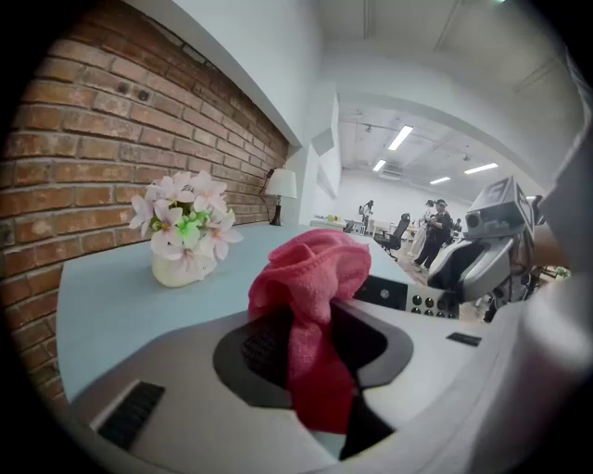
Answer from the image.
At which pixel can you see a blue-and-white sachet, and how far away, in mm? I can't see the blue-and-white sachet here.
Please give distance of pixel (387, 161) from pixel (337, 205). 2190 mm
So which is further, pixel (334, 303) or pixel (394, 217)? Pixel (394, 217) is deeper.
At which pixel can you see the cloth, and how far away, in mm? (310, 305), 88 mm
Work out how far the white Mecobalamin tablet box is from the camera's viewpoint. This photo doesn't show any white Mecobalamin tablet box.
